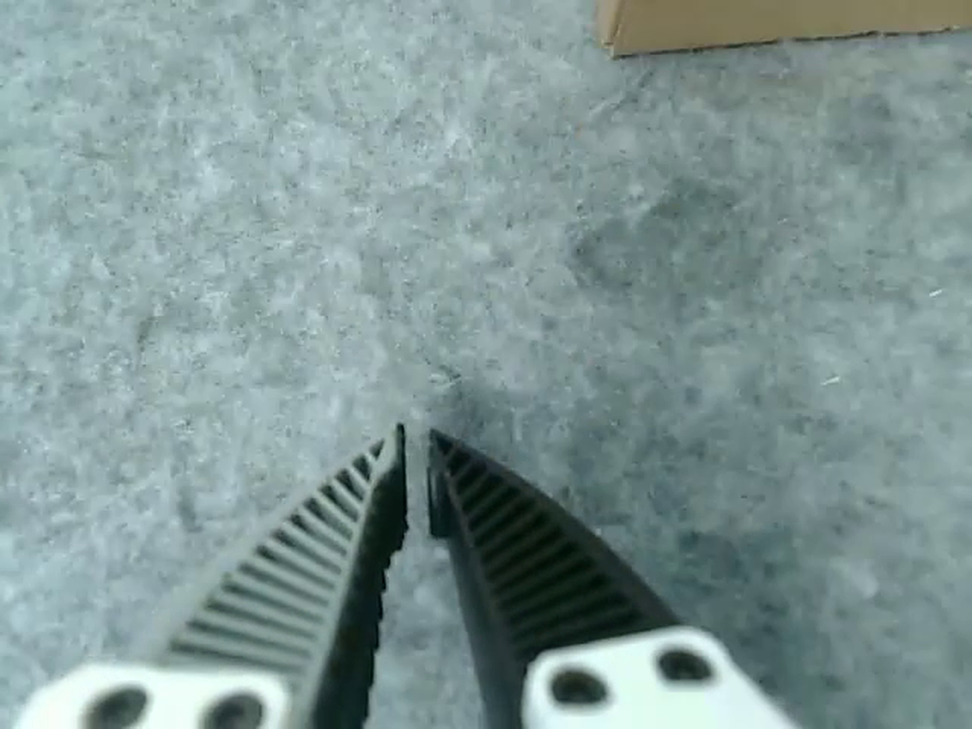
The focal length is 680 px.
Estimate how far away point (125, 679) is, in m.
0.07
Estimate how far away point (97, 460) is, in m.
0.18
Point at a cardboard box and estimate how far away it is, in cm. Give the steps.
Position in the image: (632, 26)
Opposite edges: (597, 28), (953, 28)
Apparent size = 953 - 597 = 356 px
True size: about 10.2 cm
Depth = focal length * true size / apparent size = 680 * 10.2 / 356 = 19.5 cm
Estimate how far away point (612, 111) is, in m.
0.19
